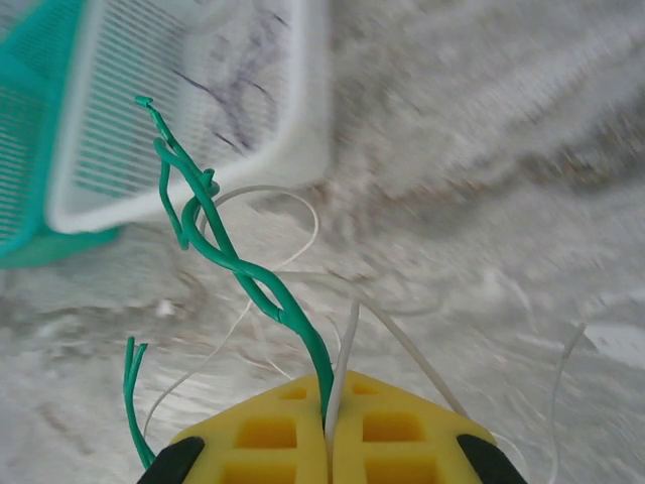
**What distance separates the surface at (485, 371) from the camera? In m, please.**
Its depth is about 0.229 m.

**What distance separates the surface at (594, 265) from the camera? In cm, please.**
The depth is 21.5 cm.

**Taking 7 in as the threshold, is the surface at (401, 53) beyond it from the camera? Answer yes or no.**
Yes.

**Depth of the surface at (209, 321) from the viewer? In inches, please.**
About 13.9 in from the camera.

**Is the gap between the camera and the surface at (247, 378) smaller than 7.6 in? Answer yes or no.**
No.

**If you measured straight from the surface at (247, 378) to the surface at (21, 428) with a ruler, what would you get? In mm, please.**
Estimated: 352 mm.

